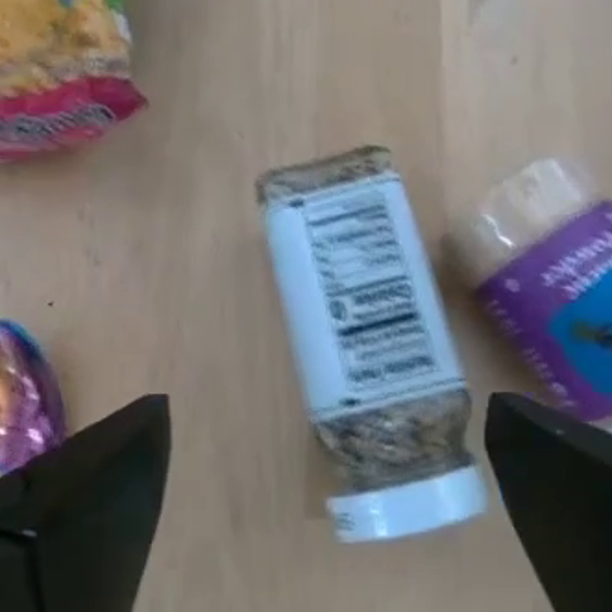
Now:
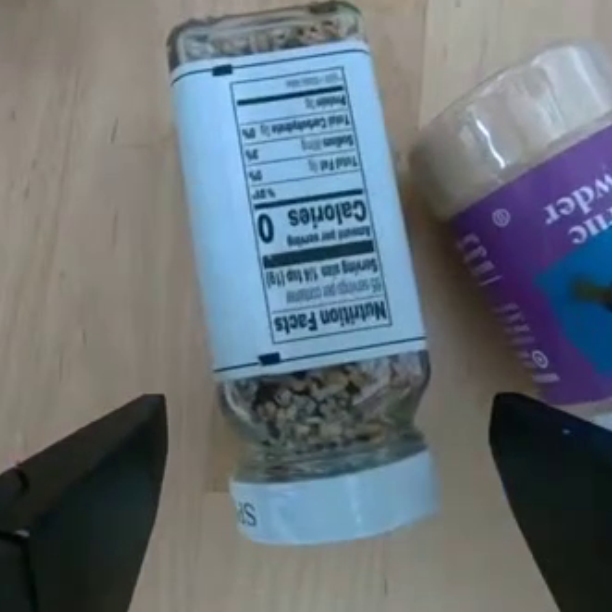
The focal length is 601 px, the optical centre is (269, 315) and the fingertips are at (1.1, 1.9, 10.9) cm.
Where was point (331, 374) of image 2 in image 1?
[396, 411]
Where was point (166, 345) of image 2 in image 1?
[269, 398]
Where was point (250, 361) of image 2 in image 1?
[335, 405]
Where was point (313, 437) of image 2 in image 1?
[388, 459]
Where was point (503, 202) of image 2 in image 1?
[513, 273]
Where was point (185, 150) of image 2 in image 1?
[275, 261]
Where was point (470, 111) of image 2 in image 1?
[481, 210]
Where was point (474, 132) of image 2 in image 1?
[486, 224]
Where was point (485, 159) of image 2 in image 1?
[496, 244]
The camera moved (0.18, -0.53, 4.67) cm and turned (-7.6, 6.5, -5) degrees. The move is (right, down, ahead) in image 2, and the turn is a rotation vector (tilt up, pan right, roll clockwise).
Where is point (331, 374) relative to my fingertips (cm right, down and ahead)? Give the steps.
Match in image 1: (396, 411)
Lens distortion: small
With the camera's turn undone = (396, 411) rotated by (7.6, -6.5, 5) degrees = (320, 337)
Parallax in y = 337 - 374 = -37 px
Pixels from centre = 337 - 315 = 22 px
Depth = (focal length · move down - pixels from centre · move ahead) / parallax = (601 · (-0.53) - 22 · 4.67) / (-37) = (-318.53 - 102.74) / (-37) = -421.27 / (-37) = 11.4 cm
Right of the camera = (x - centre x) · depth / focal length = (331 - 269) · 11.4 / 601 = 1.2 cm
Down from the camera = (y - centre y) · depth / focal length = (374 - 315) · 11.4 / 601 = 1.1 cm
From the fingertips = (right, down, depth) - fingertips = (1.2, 1.1, 11.4) - (1.1, 1.9, 10.9) = (0.1, -0.8, 0.5) cm
Between the fingers? maybe
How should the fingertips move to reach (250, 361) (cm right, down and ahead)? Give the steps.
Match in image 1: (335, 405)
Lens distortion: small
With the camera's turn undone = (335, 405) rotated by (7.6, -6.5, 5) degrees = (262, 327)
Parallax in y = 327 - 361 = -34 px
Pixels from centre = 327 - 315 = 12 px
Depth = (focal length · move down - pixels from centre · move ahead) / parallax = (601 · (-0.53) - 12 · 4.67) / (-34) = (-318.53 - 56.04) / (-34) = -374.57 / (-34) = 11.0 cm
Right of the camera = (x - centre x) · depth / focal length = (250 - 269) · 11.0 / 601 = -0.3 cm
Down from the camera = (y - centre y) · depth / focal length = (361 - 315) · 11.0 / 601 = 0.8 cm
From the fingertips = (right, down, depth) - fingertips = (-0.3, 0.8, 11.0) - (1.1, 1.9, 10.9) = (-1.4, -1.1, 0.1) cm
Between the fingers? yes
